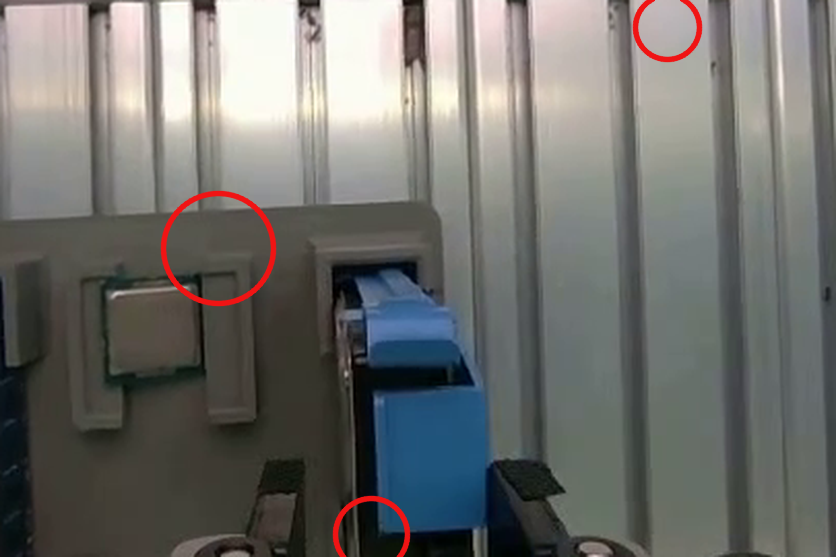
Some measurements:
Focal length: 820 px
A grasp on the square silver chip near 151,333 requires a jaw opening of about 3.2 cm.
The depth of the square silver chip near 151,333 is 29.0 cm.
